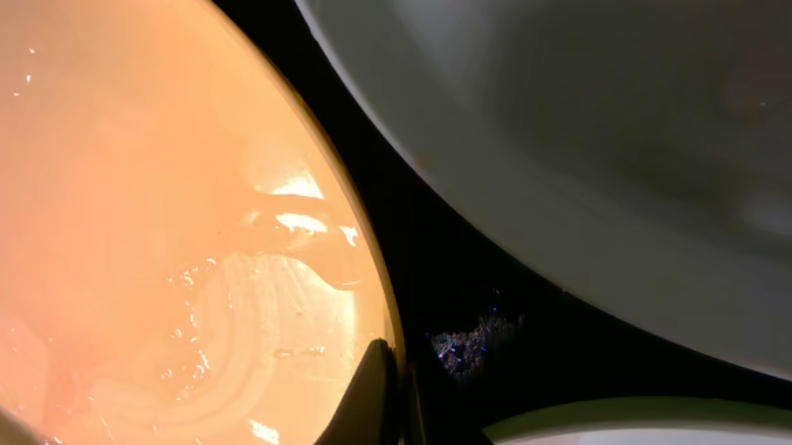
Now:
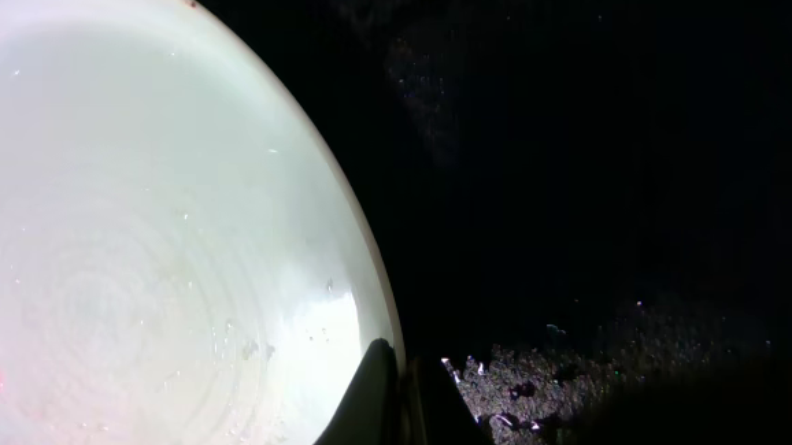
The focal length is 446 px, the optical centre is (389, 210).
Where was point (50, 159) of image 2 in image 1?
out of view
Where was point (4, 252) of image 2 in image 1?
out of view
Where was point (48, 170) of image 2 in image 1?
out of view
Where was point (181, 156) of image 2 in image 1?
out of view
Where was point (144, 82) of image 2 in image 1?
out of view
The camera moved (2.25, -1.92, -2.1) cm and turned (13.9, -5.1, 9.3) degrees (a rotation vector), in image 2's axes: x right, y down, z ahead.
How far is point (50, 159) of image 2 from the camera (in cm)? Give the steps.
In image 1: out of view, so can't triangulate
Depth ≈ 11.4 cm
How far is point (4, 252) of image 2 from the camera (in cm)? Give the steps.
In image 1: out of view, so can't triangulate
Depth ≈ 12.4 cm
